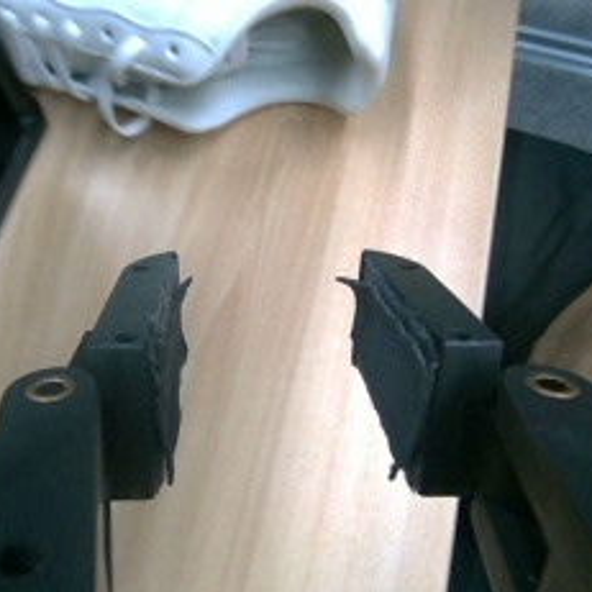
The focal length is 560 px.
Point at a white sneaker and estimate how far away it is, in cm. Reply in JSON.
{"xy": [180, 60], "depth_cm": 24.0}
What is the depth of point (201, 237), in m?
0.29
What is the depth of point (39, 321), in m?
0.27
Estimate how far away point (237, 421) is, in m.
0.26
